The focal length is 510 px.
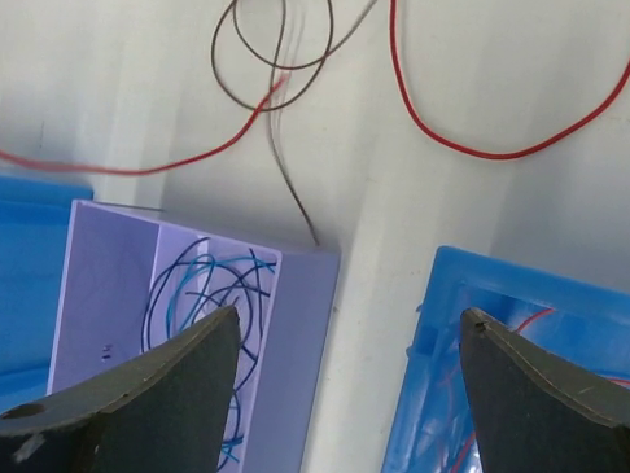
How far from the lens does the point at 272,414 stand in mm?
290

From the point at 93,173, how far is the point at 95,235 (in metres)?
0.114

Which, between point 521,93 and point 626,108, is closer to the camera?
point 626,108

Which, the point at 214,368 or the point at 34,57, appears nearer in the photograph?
the point at 214,368

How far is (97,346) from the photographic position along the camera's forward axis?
1.242 ft

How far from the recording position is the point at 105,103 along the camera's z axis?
44.7cm

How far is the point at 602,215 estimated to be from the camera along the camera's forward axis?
0.255 meters

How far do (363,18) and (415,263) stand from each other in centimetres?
16.1

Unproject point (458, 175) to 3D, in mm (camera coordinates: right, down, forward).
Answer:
(84, -36, 294)

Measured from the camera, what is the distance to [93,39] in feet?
1.498

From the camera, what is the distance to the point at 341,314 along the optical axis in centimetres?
32.8

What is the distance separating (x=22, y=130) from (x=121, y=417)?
0.510m

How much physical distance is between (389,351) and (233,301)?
119 mm

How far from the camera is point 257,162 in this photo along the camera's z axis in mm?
366

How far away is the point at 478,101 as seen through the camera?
0.290m

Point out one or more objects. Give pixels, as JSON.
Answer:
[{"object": "brown cable", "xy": [275, 18]}]

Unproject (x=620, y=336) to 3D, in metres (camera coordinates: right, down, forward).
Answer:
(0.155, 0.051, 0.244)

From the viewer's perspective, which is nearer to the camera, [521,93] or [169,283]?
[521,93]
